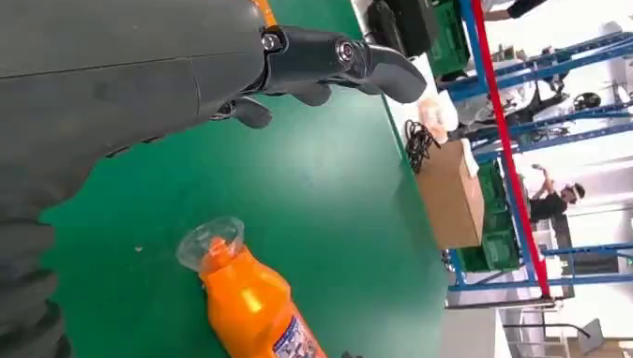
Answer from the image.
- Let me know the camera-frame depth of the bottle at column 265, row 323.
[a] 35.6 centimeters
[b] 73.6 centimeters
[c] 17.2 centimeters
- a
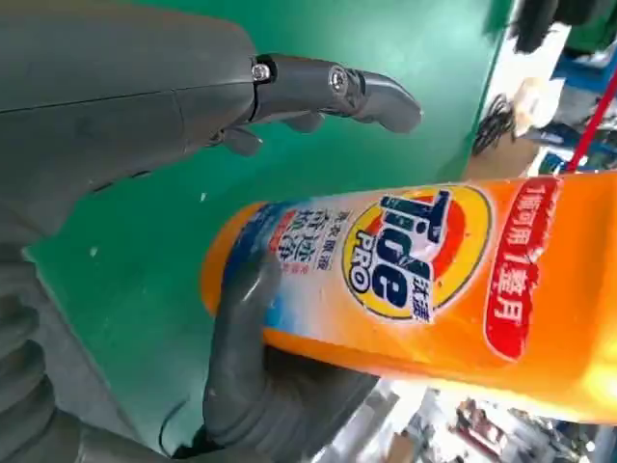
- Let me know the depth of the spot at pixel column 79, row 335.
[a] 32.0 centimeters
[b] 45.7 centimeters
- a
